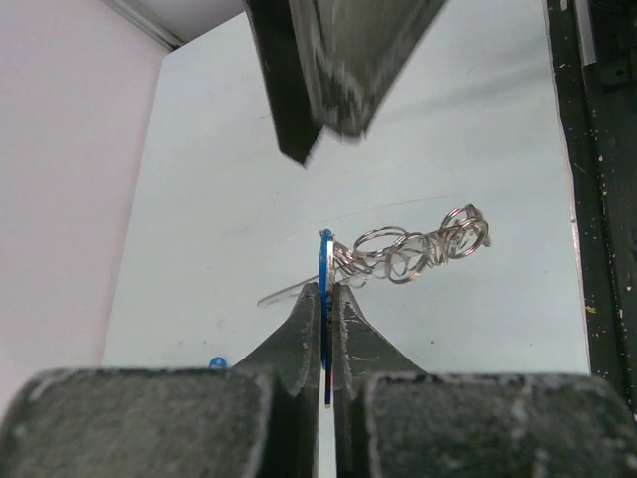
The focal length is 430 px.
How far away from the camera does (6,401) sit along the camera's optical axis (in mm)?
613

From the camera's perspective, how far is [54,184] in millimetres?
702

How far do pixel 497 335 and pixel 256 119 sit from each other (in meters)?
0.470

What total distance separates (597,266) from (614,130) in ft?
0.401

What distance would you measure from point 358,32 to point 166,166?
0.730 meters

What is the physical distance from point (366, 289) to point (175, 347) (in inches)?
12.50

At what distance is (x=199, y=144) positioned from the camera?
73.1 cm

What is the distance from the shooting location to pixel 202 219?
0.669m

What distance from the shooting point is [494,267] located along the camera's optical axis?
39.6 centimetres

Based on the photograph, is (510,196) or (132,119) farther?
(132,119)

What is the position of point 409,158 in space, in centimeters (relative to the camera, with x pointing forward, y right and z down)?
(48.3, 10.4, -9.1)

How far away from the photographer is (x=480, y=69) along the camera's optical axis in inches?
18.27

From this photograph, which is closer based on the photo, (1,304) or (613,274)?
(613,274)

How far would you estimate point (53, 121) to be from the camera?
712 millimetres

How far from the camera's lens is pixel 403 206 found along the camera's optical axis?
1.543 feet

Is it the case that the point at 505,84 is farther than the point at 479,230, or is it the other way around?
the point at 505,84

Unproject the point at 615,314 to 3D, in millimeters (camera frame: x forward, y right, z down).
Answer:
(332, 239, 60)

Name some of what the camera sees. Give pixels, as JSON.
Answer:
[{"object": "blue key", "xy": [323, 249]}]
